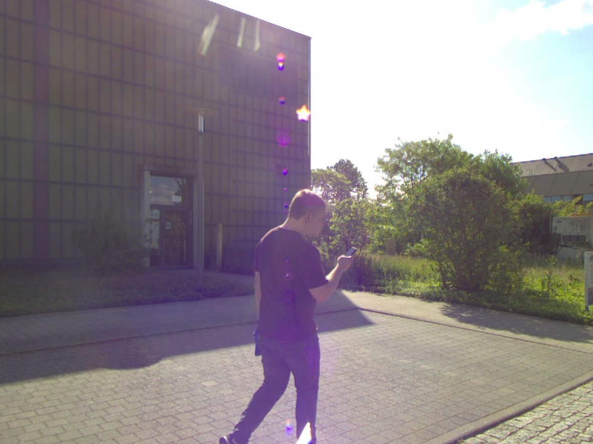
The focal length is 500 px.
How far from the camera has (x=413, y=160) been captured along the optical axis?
2859 centimetres

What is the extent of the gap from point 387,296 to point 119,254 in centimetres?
703

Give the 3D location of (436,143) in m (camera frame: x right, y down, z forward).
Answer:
(7.55, -4.09, 27.43)

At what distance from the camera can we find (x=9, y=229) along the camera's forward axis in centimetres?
1482

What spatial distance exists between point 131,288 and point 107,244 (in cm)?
266

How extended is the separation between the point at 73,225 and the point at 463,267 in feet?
39.0

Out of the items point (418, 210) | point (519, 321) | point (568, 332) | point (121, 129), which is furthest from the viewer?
point (121, 129)

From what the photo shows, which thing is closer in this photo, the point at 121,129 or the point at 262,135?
the point at 121,129

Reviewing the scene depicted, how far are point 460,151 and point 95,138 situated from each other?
18771 mm

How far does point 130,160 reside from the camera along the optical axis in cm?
1745

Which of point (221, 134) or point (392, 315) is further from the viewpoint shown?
point (221, 134)

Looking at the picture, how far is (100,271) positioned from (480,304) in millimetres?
9794

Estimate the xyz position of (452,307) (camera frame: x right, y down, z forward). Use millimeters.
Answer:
(3164, 1669, 10218)

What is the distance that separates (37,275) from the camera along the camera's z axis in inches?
542

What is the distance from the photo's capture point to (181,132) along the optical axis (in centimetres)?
1878

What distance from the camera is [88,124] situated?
16.5 metres

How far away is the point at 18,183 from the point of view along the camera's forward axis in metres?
15.0

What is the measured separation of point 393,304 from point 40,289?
7544 millimetres

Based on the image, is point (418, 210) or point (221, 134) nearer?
point (418, 210)

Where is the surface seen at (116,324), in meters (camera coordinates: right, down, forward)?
(-2.79, 1.54, 7.64)

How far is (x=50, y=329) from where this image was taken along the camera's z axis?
7218mm

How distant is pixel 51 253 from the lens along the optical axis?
51.2ft

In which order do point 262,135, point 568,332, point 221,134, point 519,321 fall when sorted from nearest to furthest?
point 568,332
point 519,321
point 221,134
point 262,135
